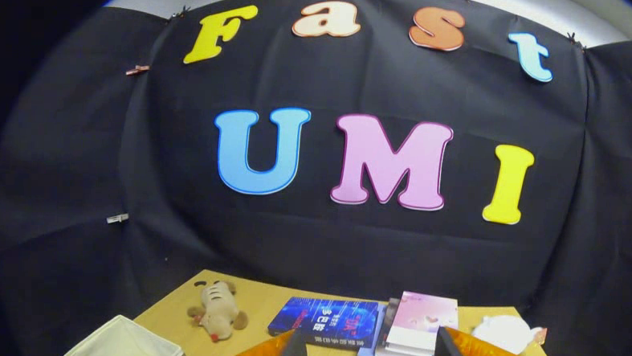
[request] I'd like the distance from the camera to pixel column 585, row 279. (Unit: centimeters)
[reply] Its depth is about 54.0 centimeters.
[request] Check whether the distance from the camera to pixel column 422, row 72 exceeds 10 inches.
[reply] Yes
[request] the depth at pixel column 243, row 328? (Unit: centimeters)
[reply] Pixel column 243, row 328 sits about 59.2 centimeters away.
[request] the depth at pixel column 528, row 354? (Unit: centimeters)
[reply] Close to 33.2 centimeters.
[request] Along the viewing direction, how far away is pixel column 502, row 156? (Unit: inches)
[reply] 28.3 inches.
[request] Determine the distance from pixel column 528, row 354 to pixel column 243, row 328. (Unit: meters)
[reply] My estimate is 0.766 meters.
